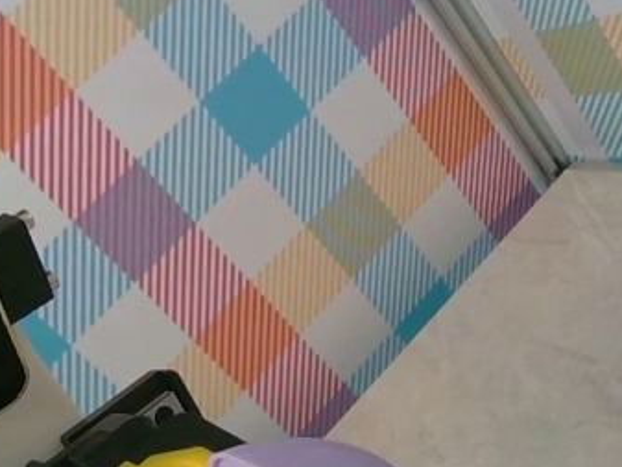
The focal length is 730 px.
point (261, 263) depth value: 77.9 cm
depth gap point (512, 93) vs point (0, 456): 70.3 cm
lens-to-point (394, 336) distance: 86.2 cm
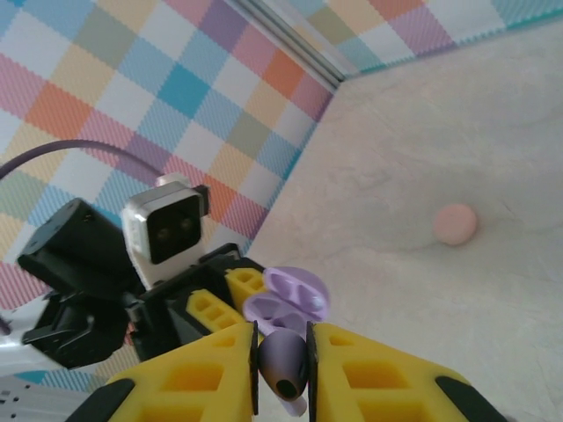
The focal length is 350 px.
point (284, 316) depth value: 18.8 cm
depth gap point (411, 42) vs point (171, 321): 40.8 cm
lens-to-point (114, 191) distance: 72.4 cm
